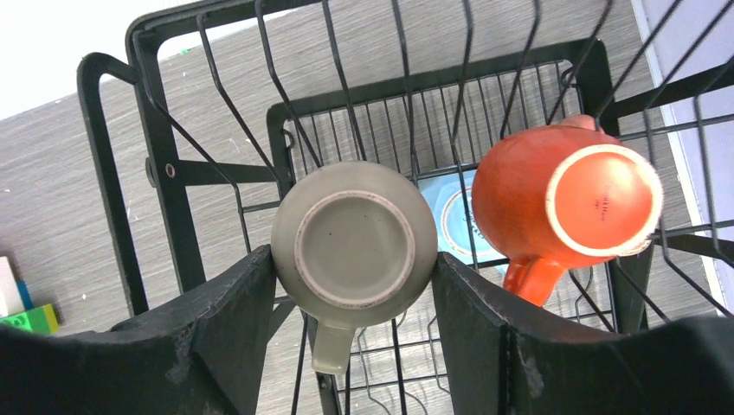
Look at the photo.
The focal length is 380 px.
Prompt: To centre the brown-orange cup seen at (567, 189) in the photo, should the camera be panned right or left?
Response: Right

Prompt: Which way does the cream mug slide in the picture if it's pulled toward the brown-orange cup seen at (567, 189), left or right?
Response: Right

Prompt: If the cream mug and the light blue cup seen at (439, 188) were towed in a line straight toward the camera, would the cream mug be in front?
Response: Yes

